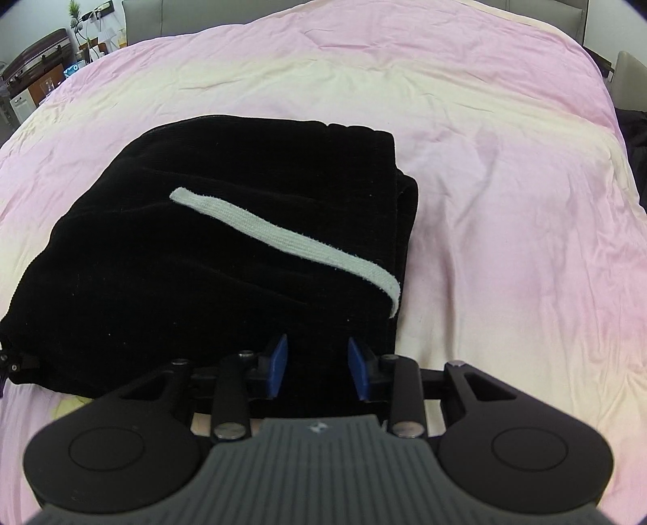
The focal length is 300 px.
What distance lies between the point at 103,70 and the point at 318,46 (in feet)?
2.28

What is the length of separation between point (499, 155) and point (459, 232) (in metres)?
0.15

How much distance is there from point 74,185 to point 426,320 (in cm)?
46.8

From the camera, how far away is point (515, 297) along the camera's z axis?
201 mm

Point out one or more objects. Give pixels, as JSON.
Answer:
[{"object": "pants", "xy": [202, 262]}]

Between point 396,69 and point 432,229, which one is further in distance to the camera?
point 396,69

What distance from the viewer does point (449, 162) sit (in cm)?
28.8

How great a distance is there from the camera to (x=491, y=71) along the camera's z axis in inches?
15.85

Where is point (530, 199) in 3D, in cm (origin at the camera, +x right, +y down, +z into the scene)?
(21.9, -8.0, 25.2)

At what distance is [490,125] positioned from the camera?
0.33 m

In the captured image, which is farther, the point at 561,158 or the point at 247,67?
the point at 247,67

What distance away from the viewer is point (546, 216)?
23.9cm

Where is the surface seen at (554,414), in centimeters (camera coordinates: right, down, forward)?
(5.8, 3.5, 5.1)

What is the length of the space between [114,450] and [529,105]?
61.5cm

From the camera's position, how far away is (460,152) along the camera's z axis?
0.30 m

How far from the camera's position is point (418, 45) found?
442 mm

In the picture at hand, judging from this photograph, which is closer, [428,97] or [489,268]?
[489,268]

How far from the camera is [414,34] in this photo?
1.478 ft
